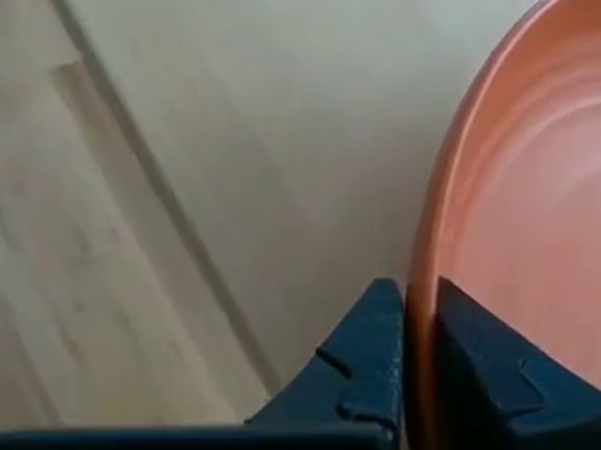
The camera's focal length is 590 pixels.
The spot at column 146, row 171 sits 0.135 m from the camera.
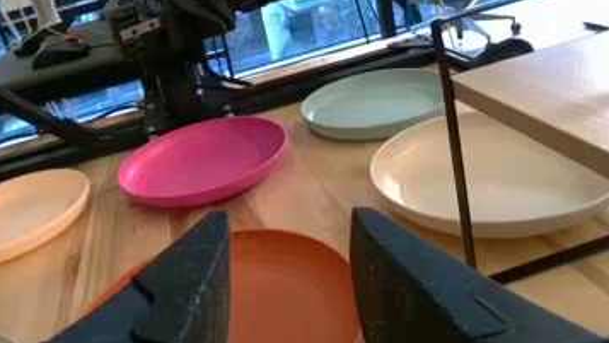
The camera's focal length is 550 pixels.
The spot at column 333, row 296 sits 0.401 m from the camera.
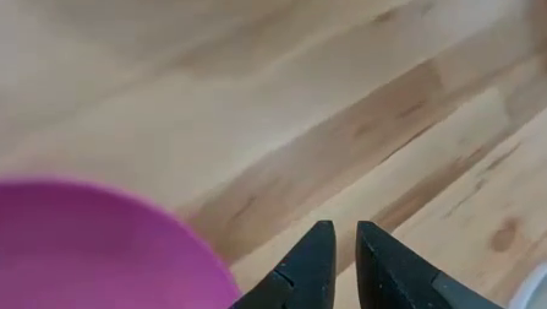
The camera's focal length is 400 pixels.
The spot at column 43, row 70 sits 0.201 m from the camera.
